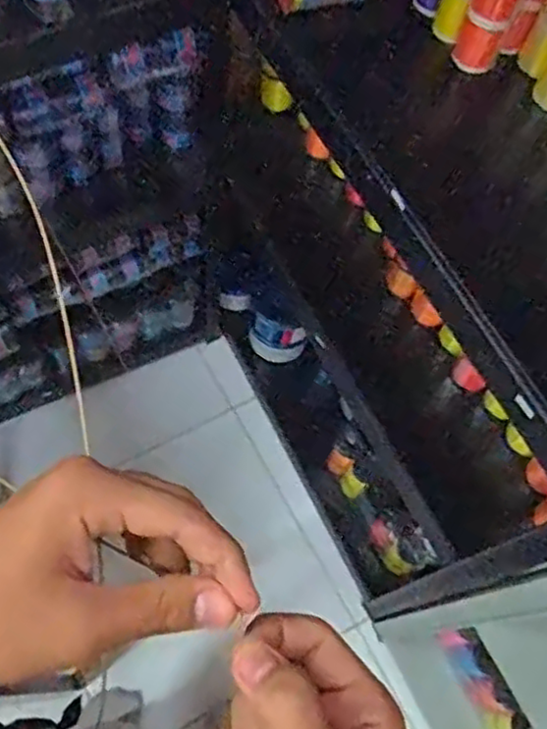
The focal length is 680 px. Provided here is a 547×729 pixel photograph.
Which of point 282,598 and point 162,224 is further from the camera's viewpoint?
point 282,598

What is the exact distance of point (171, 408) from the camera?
150.7 centimetres

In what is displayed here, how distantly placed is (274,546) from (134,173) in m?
0.837

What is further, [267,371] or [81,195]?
[267,371]

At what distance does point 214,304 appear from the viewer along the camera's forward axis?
4.759ft

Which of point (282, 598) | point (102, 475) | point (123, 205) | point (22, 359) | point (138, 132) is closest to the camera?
point (102, 475)

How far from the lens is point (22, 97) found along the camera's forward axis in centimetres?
84.1

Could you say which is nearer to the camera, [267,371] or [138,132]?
[138,132]

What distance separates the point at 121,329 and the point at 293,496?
0.510m

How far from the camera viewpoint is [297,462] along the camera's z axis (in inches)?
57.91

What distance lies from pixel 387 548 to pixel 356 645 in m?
0.221

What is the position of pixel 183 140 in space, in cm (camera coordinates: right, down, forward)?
(-14.3, -35.1, 105.9)

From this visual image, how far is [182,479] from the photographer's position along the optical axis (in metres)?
1.510

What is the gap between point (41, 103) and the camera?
0.857 m

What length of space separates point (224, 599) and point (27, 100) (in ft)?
2.538

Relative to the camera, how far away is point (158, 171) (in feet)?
3.540

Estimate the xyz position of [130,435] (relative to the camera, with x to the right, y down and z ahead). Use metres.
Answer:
(-0.324, 0.159, 1.509)

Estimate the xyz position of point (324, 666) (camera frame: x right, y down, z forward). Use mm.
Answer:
(22, 131, 298)

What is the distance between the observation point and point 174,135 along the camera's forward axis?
3.393 feet

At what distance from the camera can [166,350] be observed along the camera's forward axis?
1484 mm

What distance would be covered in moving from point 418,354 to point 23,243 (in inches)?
24.84

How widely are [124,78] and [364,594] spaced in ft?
3.274

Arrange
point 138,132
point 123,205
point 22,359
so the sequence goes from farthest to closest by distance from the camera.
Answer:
point 22,359, point 123,205, point 138,132
